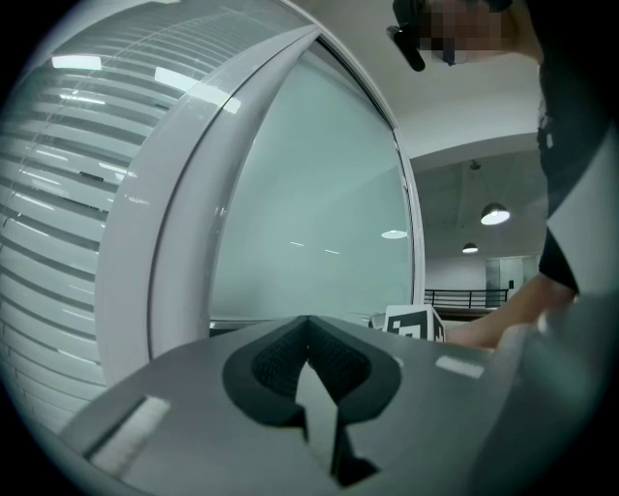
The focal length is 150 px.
**Question:** Which of these is closer to the viewer: pixel (419, 136) or pixel (415, 227)?
**Answer:** pixel (415, 227)

**Question:** Which of these is closer to the viewer: pixel (429, 142) or pixel (419, 260)?
**Answer:** pixel (419, 260)

**Question:** Which of these is closer to the viewer: pixel (424, 294) or pixel (418, 135)?
**Answer:** pixel (424, 294)

**Question:** Estimate how far from the lens pixel (391, 123) is. Give it in mm.
**Answer:** about 815 mm

**Question:** I'd like to know the distance between pixel (424, 294) and pixel (419, 136). Give it in mm.
**Answer:** about 1270 mm

